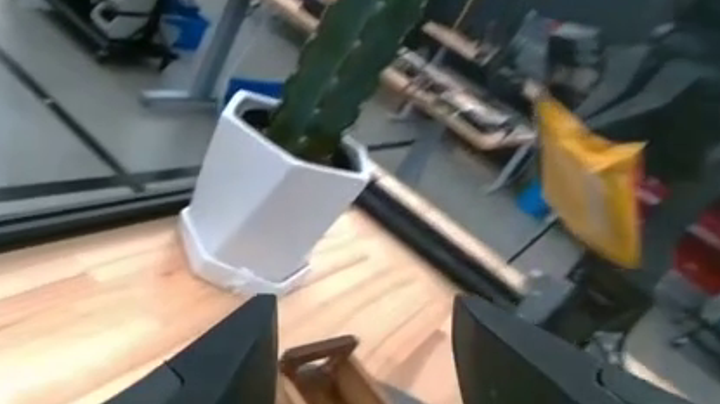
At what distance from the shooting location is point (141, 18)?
288.9 cm

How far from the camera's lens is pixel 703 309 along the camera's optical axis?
368.8cm

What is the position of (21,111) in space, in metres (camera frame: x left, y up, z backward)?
(1.321, 0.353, -2.101)

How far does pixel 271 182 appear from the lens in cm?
42.7

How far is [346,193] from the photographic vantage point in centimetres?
45.8

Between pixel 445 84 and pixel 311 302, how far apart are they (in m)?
1.993

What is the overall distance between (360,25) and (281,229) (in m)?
0.169

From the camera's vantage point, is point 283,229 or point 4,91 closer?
point 283,229

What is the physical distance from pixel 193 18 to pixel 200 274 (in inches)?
132.34

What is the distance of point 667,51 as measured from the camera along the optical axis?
0.303m

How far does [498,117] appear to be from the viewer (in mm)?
2307

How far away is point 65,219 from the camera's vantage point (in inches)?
16.55

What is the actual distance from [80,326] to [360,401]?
0.201 metres

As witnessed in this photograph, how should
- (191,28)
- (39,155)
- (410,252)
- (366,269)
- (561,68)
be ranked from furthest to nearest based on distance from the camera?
(191,28) > (39,155) > (410,252) > (366,269) > (561,68)

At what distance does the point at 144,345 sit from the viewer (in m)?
0.382

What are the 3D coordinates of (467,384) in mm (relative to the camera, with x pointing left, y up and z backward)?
(-19, -32, -98)

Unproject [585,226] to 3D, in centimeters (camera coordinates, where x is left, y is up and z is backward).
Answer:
(-10.2, -1.1, -26.3)

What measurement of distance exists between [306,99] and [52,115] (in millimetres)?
2142

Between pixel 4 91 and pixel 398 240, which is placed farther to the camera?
pixel 4 91

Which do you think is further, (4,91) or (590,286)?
(4,91)

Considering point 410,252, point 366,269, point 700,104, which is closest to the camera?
point 700,104

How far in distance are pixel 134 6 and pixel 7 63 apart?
2.347 ft

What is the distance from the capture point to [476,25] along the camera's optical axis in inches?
187.65
